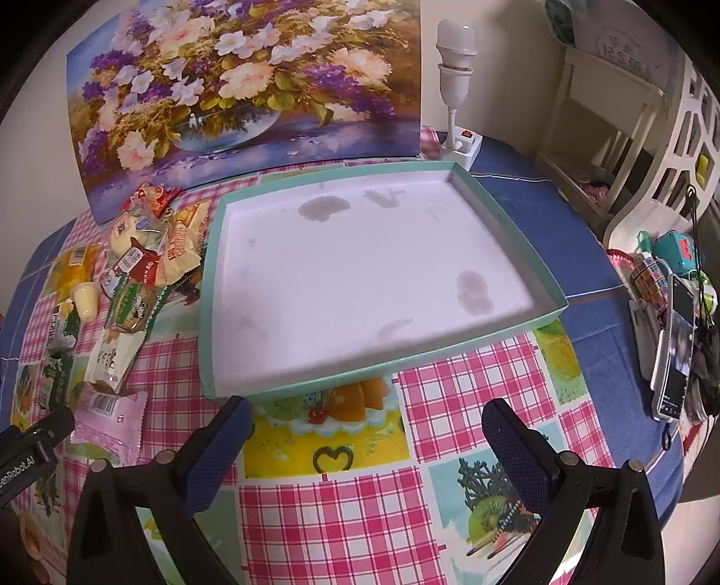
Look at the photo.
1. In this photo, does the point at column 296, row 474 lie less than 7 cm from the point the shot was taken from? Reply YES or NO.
NO.
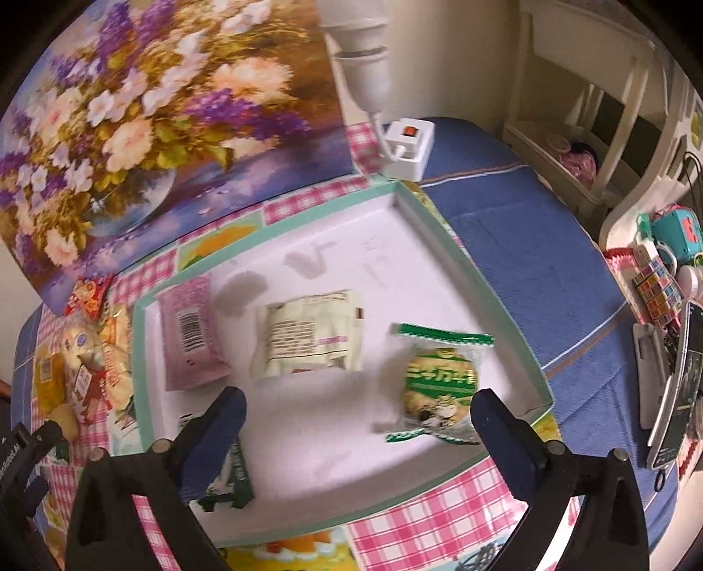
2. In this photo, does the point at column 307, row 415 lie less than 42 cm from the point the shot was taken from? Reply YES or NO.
YES.
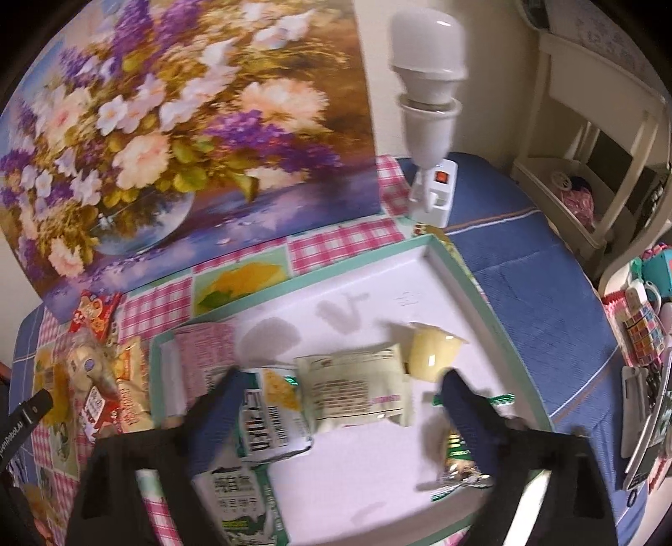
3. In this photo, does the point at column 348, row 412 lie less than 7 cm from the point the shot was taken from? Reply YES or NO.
NO.
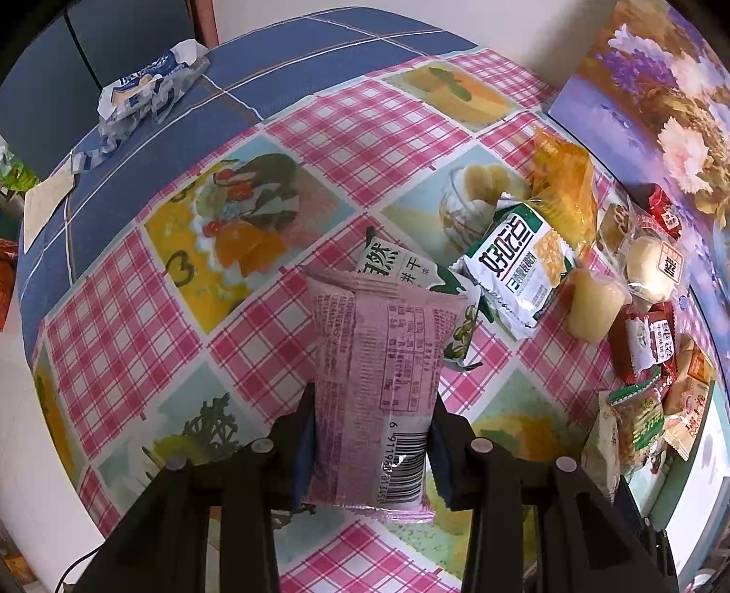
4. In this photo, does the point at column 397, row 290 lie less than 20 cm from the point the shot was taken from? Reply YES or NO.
YES.
